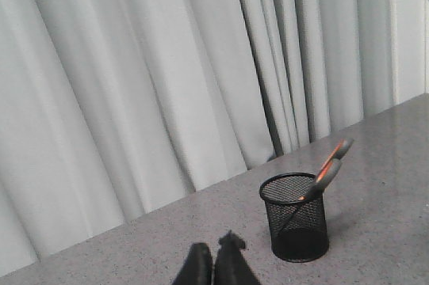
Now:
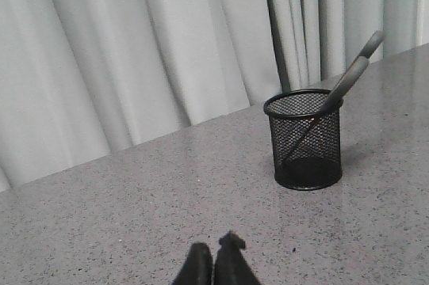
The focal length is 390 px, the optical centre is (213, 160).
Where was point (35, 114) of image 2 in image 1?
[61, 195]
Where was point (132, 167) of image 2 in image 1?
[146, 237]
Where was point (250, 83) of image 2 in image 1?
[246, 149]
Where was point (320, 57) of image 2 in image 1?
[308, 121]
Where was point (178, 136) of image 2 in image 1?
[185, 204]
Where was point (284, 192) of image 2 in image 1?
[280, 264]
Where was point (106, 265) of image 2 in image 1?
out of view
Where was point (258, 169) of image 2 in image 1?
[257, 240]
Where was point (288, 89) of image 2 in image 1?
[280, 151]
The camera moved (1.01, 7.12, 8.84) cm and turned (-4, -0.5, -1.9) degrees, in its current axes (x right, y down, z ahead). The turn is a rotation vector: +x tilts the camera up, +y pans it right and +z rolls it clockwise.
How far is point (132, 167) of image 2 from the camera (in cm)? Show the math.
Same point in image 1: (146, 237)
Lens distortion: small
With the camera's turn undone = (146, 237) rotated by (4, 0.5, 1.9) degrees = (148, 207)
Disparity in y = 207 - 167 = 40 px
Pixels from centre = 207 - 160 = 47 px
Depth = (focal length * move down - pixels from centre * move ahead) / disparity = (390 * 7.12 - 47 * 8.84) / 40 = (2776.8 - 415.48) / 40 = 2361.32 / 40 = 59.0 cm
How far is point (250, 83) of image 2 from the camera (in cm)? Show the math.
Same point in image 1: (246, 149)
Lens distortion: small
With the camera's turn undone = (246, 149) rotated by (4, 0.5, 1.9) degrees = (250, 123)
Disparity in y = 123 - 83 = 40 px
Pixels from centre = 123 - 160 = -37 px
Depth = (focal length * move down - pixels from centre * move ahead) / disparity = (390 * 7.12 - (-37) * 8.84) / 40 = (2776.8 - (-327.08)) / 40 = 3103.88 / 40 = 77.6 cm
